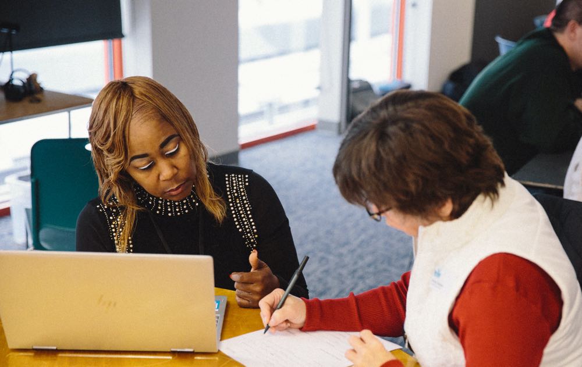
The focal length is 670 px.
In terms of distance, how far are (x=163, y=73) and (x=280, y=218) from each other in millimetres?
2530

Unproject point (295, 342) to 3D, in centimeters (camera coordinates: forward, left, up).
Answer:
(139, -1, -33)

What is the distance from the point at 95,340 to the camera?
1.33m

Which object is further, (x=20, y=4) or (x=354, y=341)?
(x=20, y=4)

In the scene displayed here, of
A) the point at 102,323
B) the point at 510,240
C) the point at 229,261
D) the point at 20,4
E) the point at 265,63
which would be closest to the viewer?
the point at 510,240

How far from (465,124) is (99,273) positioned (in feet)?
2.26

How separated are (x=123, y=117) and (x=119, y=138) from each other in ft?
0.17

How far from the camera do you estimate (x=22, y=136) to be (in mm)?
4105

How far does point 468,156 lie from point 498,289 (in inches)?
8.4

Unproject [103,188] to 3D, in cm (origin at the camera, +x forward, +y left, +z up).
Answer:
(170, 47, -1)

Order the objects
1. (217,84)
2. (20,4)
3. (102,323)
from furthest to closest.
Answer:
(217,84), (20,4), (102,323)

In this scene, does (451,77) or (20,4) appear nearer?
(20,4)

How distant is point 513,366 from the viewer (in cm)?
102

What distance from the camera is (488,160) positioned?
109 cm

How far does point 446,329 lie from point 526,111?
1947 millimetres

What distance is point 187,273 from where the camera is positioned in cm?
121

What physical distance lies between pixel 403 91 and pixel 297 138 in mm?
4455

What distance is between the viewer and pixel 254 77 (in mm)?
5602

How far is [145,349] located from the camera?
1342 mm

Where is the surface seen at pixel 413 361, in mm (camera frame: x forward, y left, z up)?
(1325, -241, -351)

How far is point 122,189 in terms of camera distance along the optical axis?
170 cm

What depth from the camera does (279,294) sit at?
145 cm

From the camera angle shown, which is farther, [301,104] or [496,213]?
[301,104]
